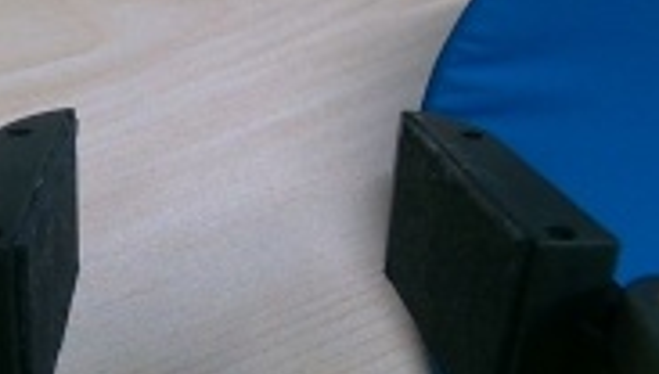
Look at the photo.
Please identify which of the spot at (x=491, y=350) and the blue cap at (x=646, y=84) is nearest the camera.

spot at (x=491, y=350)

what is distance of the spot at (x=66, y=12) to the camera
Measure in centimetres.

16.5

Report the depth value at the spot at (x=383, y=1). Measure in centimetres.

19.4

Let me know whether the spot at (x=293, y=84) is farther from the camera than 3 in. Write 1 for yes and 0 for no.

1

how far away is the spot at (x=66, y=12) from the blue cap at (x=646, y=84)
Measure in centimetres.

12.0

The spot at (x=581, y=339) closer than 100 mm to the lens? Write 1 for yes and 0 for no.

1

